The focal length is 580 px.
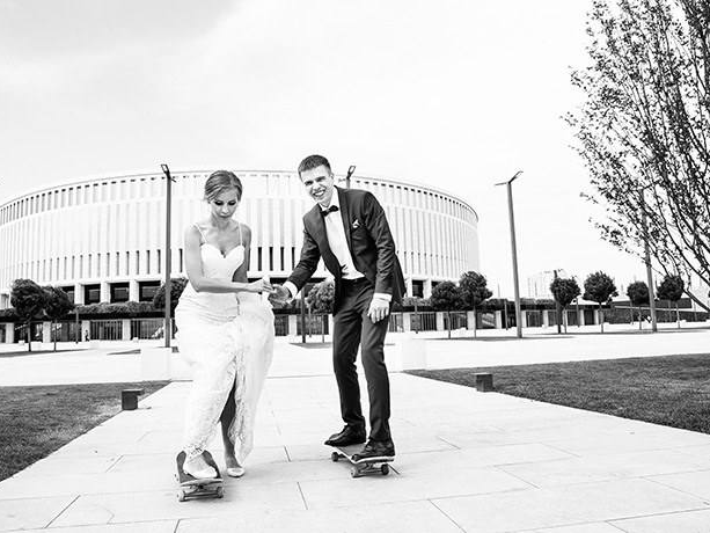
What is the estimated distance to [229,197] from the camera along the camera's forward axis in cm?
358

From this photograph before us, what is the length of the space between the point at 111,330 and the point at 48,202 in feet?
76.4

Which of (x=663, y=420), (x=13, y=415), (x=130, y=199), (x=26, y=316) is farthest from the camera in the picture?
(x=130, y=199)

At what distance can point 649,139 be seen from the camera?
10.3 m

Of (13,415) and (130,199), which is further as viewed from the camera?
(130,199)

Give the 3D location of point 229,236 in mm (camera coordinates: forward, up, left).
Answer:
(3701, 191, 807)

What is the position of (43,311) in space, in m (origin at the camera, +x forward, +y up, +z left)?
(34.77, -2.71, 18.97)

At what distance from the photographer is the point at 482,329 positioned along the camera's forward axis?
70.2 m

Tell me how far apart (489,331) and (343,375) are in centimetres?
5584

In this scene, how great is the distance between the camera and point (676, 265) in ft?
34.0

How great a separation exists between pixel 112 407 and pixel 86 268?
68.6 meters

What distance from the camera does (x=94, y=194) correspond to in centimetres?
7126

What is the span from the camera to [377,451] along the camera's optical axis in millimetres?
3540

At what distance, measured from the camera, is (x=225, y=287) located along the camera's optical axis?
3.43 meters

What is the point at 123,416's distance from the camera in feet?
22.7

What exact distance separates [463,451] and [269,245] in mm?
66226

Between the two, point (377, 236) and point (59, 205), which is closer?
point (377, 236)

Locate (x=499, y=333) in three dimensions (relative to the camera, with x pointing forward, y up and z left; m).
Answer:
(50.57, -5.81, -12.63)

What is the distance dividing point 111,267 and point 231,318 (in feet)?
234

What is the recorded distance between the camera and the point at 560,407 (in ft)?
21.8

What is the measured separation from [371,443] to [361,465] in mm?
148

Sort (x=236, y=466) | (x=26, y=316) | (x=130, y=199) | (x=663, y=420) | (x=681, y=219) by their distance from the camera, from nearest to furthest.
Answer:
(x=236, y=466), (x=663, y=420), (x=681, y=219), (x=26, y=316), (x=130, y=199)

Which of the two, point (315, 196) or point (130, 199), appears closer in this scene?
point (315, 196)
